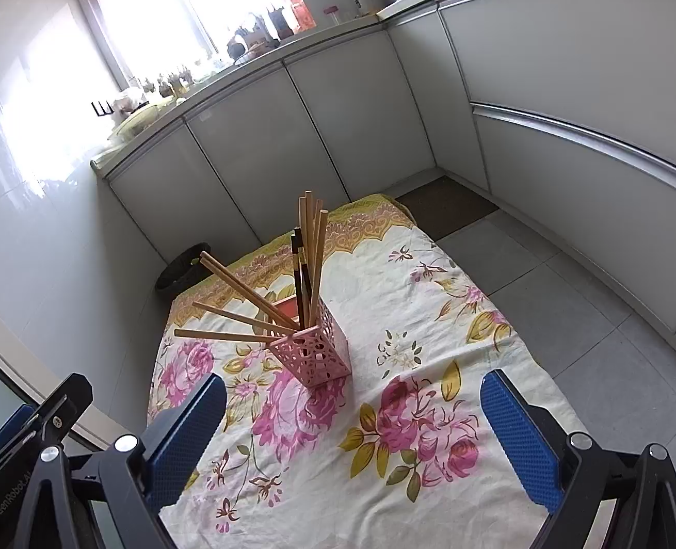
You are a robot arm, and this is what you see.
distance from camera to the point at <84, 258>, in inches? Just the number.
29.0
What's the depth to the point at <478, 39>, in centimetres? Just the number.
55.6
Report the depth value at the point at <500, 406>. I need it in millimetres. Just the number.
91
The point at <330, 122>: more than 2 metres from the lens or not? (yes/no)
No.
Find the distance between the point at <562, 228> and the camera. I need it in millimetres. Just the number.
659
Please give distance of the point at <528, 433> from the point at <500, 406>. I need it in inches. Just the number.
0.8
